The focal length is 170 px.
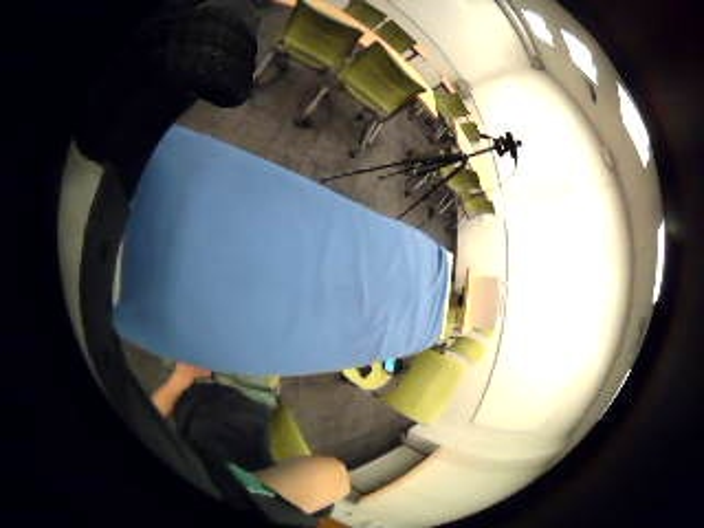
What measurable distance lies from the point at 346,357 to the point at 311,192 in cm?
41.7

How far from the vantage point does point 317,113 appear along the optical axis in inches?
43.67

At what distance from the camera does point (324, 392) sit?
112.7 cm

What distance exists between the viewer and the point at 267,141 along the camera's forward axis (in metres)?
0.910

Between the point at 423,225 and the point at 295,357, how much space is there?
5.722 feet

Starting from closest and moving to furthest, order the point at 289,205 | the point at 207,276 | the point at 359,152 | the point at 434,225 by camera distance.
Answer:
1. the point at 207,276
2. the point at 289,205
3. the point at 359,152
4. the point at 434,225

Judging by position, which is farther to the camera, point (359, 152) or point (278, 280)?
point (359, 152)

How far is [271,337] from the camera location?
0.968 ft

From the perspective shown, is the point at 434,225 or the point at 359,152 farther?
the point at 434,225

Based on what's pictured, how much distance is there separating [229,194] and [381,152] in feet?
5.007

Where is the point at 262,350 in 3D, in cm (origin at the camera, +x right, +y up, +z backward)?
(-19.3, -19.8, -27.9)

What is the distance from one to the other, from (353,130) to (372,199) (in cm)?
67.5

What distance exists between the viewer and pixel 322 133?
1.130 meters

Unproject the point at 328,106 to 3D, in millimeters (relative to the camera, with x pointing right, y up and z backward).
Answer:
(-258, 1336, -1163)

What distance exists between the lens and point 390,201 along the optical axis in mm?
1457

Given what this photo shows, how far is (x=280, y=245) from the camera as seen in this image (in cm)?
31.9

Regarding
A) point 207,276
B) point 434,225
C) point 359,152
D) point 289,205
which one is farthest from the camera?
point 434,225

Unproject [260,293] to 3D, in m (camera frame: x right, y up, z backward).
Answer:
(-0.190, -0.078, -0.292)

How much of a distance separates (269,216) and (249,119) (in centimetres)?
118.5

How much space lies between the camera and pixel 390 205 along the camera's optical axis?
1455 mm

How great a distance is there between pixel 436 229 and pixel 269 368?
199.7 centimetres

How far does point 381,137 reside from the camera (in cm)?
145.1

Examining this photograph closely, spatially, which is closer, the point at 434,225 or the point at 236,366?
the point at 236,366
